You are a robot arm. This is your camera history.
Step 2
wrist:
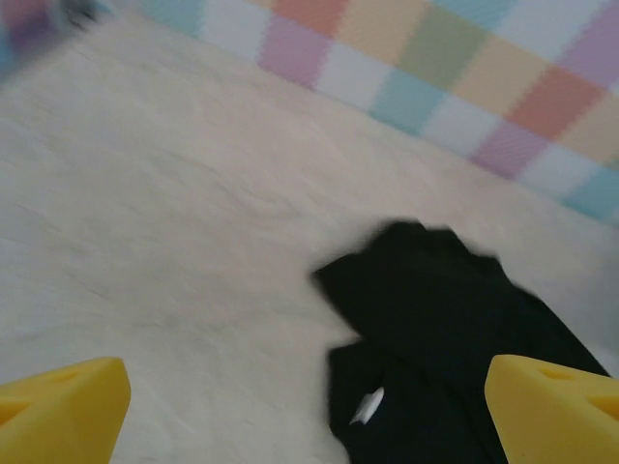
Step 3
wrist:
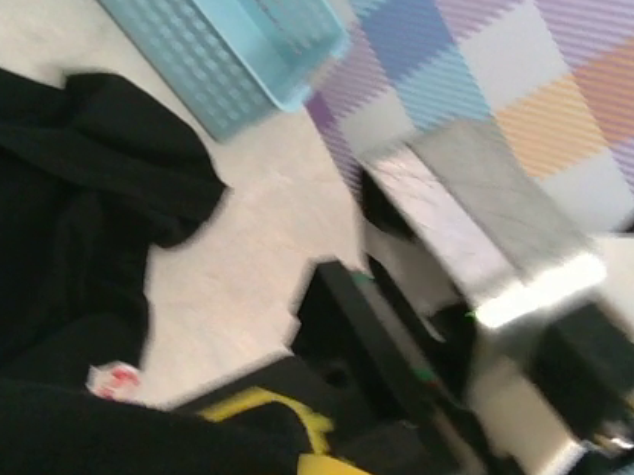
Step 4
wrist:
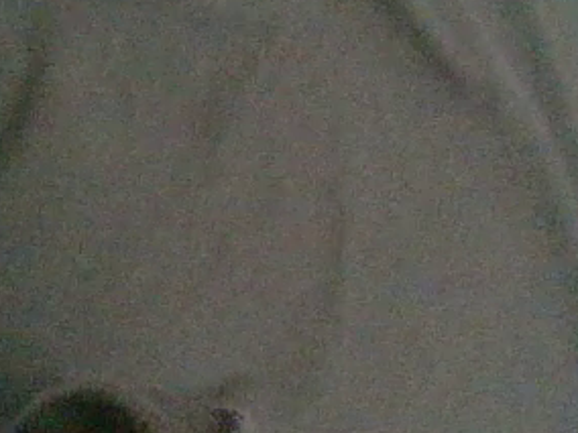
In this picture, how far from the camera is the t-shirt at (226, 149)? 286 mm
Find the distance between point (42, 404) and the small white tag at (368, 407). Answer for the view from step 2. 255 mm
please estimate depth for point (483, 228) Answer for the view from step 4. 385 mm
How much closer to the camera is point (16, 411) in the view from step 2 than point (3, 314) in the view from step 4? 160 mm
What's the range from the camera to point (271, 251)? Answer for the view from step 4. 299 mm
